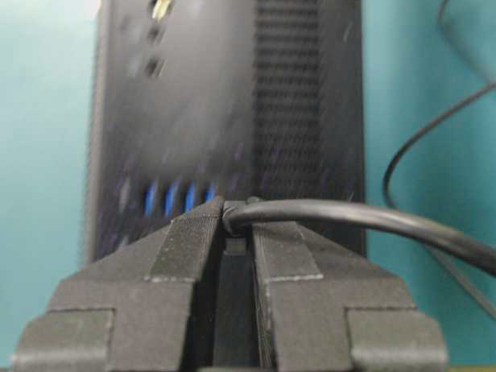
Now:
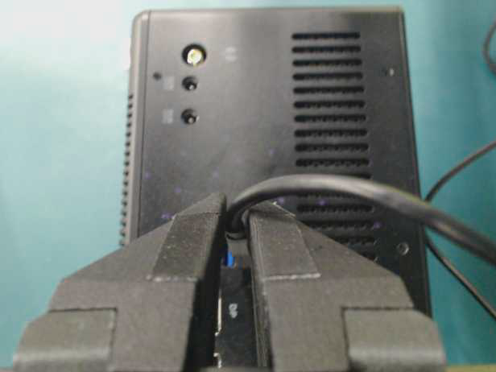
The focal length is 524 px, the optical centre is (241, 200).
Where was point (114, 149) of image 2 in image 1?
[76, 95]
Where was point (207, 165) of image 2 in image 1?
[169, 119]
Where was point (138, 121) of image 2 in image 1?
[104, 75]
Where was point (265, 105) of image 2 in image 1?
[226, 62]
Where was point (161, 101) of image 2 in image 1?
[125, 54]
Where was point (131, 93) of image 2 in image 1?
[97, 44]
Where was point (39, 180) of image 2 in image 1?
out of view
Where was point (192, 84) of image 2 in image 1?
[155, 39]
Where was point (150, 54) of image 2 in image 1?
[114, 7]
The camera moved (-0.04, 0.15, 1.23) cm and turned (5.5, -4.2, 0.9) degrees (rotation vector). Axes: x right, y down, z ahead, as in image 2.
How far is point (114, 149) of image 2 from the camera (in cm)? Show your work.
Same point in image 1: (76, 95)
Lens distortion: small
With the camera's turn undone = (76, 95) rotated by (-5.5, 4.2, -0.9) degrees = (118, 150)
Parallax in x = 118 - 114 = 4 px, too small to triangulate
Estimated depth ≈ 38.1 cm
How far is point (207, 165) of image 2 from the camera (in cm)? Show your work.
Same point in image 1: (169, 119)
Lens distortion: small
With the camera's turn undone = (169, 119) rotated by (-5.5, 4.2, -0.9) degrees = (208, 171)
Parallax in y = 171 - 165 = 6 px, too small to triangulate
Estimated depth ≈ 18.9 cm
